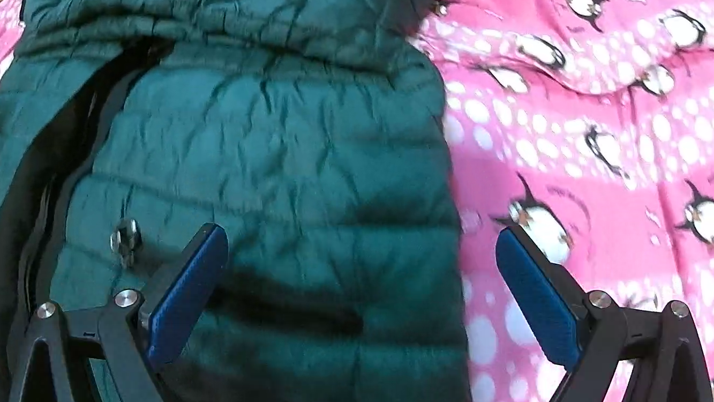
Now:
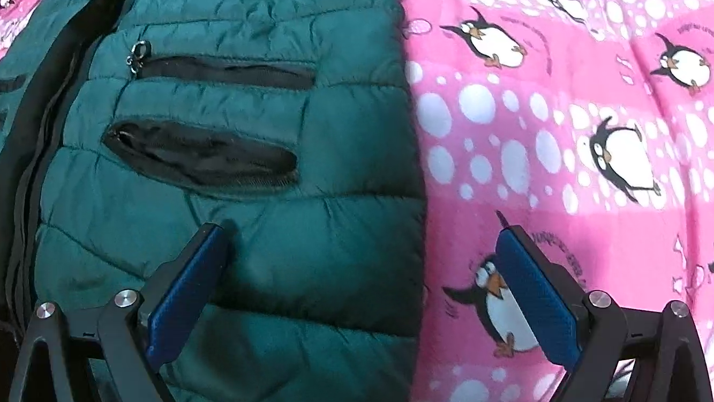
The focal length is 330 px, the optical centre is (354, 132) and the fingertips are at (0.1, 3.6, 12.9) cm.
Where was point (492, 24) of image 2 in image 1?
[540, 202]
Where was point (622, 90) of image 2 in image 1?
[647, 254]
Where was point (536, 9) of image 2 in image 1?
[577, 165]
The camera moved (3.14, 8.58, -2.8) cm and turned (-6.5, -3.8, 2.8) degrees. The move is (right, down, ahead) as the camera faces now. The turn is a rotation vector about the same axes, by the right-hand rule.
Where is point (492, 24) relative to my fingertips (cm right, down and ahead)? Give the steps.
Same point in image 1: (540, 202)
Lens distortion: too large to triangulate
Depth by eye ≈ 19.4 cm
Right of the camera ≈ 9.0 cm
Down from the camera ≈ -7.1 cm
Offset = (right, down, depth) - fingertips = (9.0, -7.1, 19.4) - (0.1, 3.6, 12.9) = (8.9, -10.7, 6.5) cm
If I closed now, would that point be between the fingertips? no
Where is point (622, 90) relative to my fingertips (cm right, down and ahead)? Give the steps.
Same point in image 1: (647, 254)
Lens distortion: too large to triangulate
Depth by eye ≈ 16.8 cm
Right of the camera ≈ 18.1 cm
Down from the camera ≈ -2.8 cm
Offset = (right, down, depth) - fingertips = (18.1, -2.8, 16.8) - (0.1, 3.6, 12.9) = (18.0, -6.4, 3.9) cm
If I closed now, would that point be between the fingertips? no
